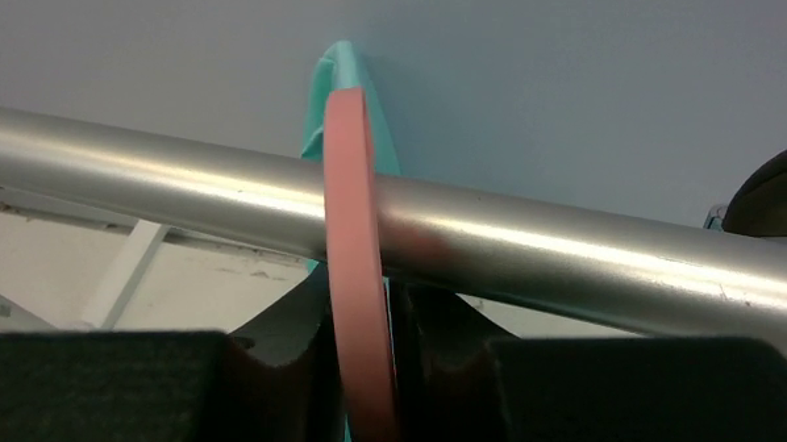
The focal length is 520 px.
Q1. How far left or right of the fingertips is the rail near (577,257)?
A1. It comes to 4.1 cm right.

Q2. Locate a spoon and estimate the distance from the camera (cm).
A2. No spoon in view, so I can't say.

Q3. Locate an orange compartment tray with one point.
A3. This image doesn't seem to have an orange compartment tray in it.

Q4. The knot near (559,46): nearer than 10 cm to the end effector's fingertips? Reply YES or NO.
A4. I don't see the knot anywhere in the frame.

